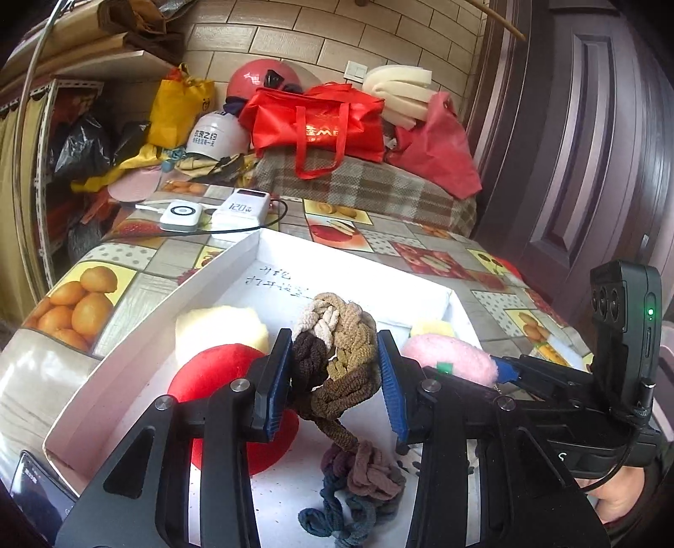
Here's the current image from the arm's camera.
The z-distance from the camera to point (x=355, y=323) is 4 inches.
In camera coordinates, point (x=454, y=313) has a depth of 11 inches.
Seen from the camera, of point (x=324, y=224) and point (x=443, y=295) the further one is point (x=324, y=224).
